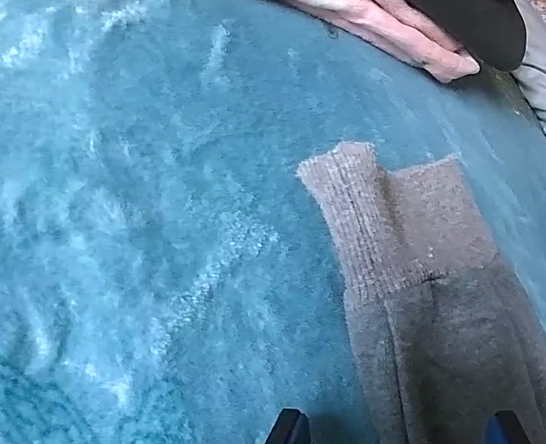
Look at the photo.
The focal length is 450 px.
[request] If you measured straight from the spot at pixel (169, 243) to the spot at pixel (360, 1) with a ruler, what would you get?
1) 0.122 m 2) 0.221 m
[reply] 2) 0.221 m
[request] If you measured straight from the spot at pixel (11, 346) to the spot at pixel (128, 283) with a ruler, what would you get?
1) 0.025 m 2) 0.038 m
[reply] 2) 0.038 m
[request] If you measured straight from the spot at pixel (38, 331) to the spot at pixel (165, 31) with a ruler, what would you get?
1) 0.200 m 2) 0.132 m 3) 0.303 m
[reply] 2) 0.132 m
[request] what is distance of the spot at pixel (355, 418) to the camera
1) 0.226 m 2) 0.138 m 3) 0.085 m
[reply] 2) 0.138 m
[request] How far is the spot at pixel (360, 1) beyond the spot at pixel (38, 331) as seen from the camera?
1) 0.170 m 2) 0.079 m
[reply] 1) 0.170 m
[request] Is the spot at pixel (11, 346) in front of the spot at pixel (169, 243), as seen from the camera?
1) No 2) Yes
[reply] 2) Yes
